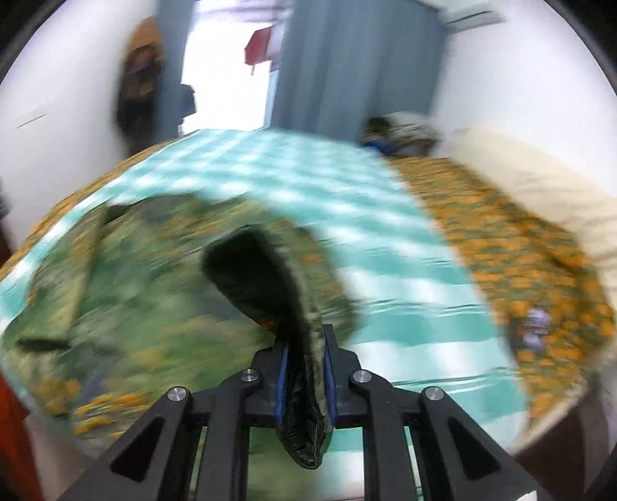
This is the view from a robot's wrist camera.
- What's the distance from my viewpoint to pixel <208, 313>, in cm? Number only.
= 31.0
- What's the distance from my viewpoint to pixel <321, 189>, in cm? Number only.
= 80.8
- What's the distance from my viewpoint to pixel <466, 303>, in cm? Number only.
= 44.3
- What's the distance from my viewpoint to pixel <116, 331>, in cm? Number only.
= 24.3
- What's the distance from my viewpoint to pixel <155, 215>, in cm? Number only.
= 48.4
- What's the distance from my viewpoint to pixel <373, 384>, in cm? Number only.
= 7.0
